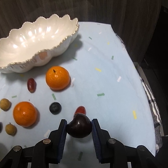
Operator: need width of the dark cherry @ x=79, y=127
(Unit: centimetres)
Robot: 2.4 centimetres
